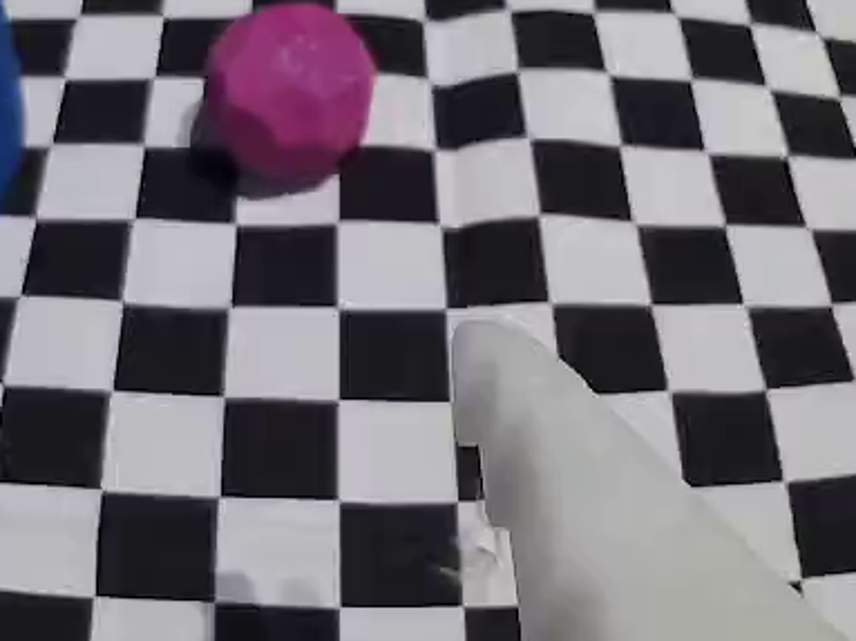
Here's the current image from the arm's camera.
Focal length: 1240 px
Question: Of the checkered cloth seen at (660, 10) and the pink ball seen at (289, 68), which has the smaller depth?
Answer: The closer one is the pink ball.

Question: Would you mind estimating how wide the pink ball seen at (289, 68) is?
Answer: roughly 30 mm

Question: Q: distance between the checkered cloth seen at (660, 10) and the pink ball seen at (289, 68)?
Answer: It comes to 102 mm.

